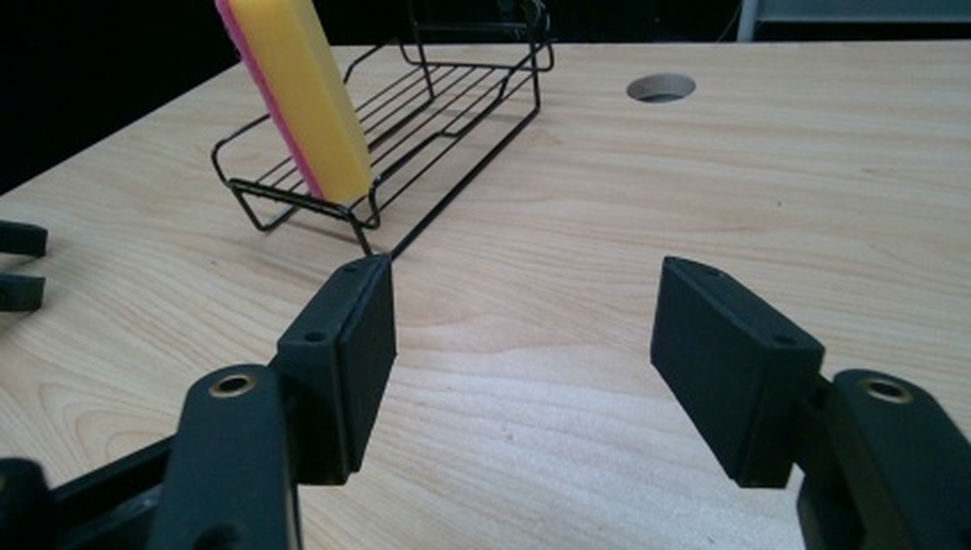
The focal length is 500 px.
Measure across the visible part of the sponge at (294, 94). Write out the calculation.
True span ≈ 3.9 cm
Opposite edges: (269, 108), (338, 73)
Span in the image = √((338 - 269)² + (108 - 73)²) = 77 px
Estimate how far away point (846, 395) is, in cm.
6.4
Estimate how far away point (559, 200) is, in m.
0.30
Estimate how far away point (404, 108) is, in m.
0.44
